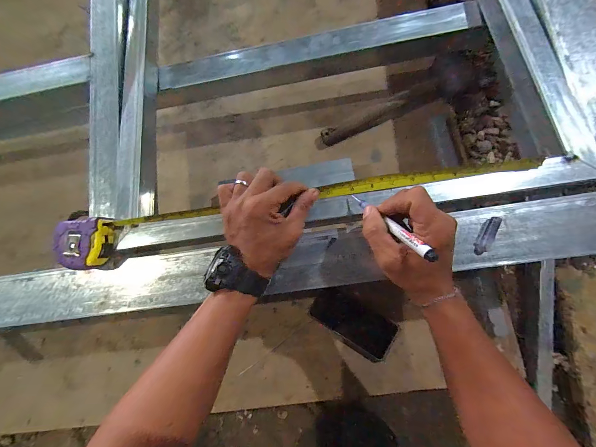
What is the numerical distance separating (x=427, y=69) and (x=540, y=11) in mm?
191

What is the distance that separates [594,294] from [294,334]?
1.782 ft

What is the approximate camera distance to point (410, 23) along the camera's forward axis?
44.4cm

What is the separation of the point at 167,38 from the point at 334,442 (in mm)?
969

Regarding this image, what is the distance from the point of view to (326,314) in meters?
0.512

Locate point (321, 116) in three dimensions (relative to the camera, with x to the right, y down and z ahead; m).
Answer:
(0.053, -0.242, 0.588)

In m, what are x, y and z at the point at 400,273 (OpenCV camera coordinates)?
(0.105, 0.051, 0.266)

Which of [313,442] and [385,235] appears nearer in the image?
[385,235]

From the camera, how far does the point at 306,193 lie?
12.71 inches

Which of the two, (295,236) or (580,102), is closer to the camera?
(295,236)

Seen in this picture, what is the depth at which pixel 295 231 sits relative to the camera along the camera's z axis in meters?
0.302

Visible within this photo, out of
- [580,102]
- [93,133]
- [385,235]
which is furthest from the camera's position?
[93,133]

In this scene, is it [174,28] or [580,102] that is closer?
[580,102]

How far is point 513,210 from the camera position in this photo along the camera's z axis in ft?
1.061

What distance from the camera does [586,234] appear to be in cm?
31.4

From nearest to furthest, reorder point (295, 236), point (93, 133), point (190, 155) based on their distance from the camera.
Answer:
point (295, 236) < point (93, 133) < point (190, 155)

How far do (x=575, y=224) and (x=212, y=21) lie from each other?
2.676 ft

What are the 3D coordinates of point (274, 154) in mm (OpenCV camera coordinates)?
(-51, -153, 571)

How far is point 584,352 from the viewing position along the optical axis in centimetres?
45.5

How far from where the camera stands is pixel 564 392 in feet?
1.525

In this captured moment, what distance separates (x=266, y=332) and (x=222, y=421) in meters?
0.210

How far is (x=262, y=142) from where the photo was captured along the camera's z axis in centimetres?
57.7

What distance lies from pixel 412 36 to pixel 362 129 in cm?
17.3
